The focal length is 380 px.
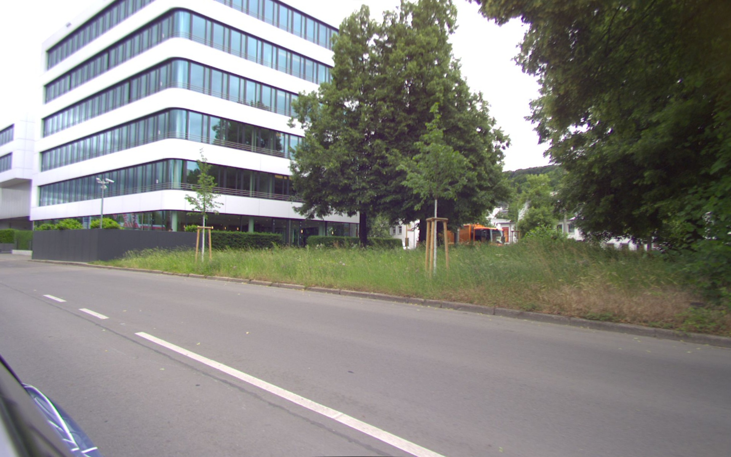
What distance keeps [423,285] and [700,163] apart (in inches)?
411

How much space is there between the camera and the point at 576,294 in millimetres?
6733

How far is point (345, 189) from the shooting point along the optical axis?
885 inches

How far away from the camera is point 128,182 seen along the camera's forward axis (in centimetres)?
3033

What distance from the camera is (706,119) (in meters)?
11.5

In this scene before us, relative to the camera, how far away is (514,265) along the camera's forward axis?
859cm

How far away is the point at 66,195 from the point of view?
3708cm

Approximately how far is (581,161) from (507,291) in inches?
340

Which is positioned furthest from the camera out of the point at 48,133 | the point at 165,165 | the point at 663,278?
the point at 48,133

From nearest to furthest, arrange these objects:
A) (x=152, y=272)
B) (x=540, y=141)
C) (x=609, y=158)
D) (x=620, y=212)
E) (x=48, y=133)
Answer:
(x=609, y=158) < (x=620, y=212) < (x=152, y=272) < (x=540, y=141) < (x=48, y=133)

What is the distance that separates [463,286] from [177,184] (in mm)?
24386

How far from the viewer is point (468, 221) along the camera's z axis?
29.5 metres

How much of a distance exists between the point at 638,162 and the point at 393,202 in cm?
1082

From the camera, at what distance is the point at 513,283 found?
309 inches

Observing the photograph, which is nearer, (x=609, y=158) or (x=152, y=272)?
(x=609, y=158)

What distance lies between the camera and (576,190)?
15320mm

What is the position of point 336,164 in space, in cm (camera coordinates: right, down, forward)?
(-125, -323, 2020)

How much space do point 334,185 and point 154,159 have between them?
15392mm

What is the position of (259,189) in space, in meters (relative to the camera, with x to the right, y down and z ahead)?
(-8.12, -2.92, 30.70)

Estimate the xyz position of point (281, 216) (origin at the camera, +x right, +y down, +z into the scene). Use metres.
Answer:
(-6.54, -0.89, 31.70)

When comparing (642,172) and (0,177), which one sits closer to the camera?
(642,172)

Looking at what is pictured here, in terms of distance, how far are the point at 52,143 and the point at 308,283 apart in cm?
4243

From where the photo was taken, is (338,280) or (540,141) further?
(540,141)
